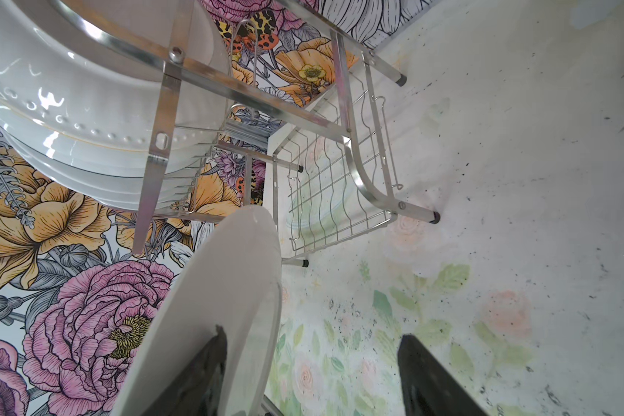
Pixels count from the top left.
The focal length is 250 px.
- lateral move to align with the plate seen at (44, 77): Left: 6.5 inches
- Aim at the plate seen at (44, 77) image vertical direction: Up
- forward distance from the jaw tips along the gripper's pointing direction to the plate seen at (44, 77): 4.4 inches
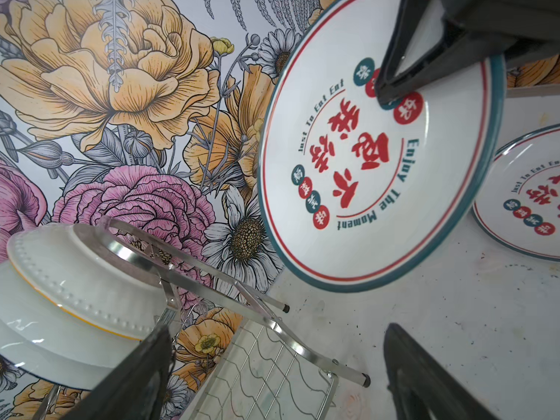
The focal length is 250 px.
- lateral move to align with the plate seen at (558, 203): Right: 14.5 inches
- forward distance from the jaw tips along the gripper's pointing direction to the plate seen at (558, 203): 8.8 inches
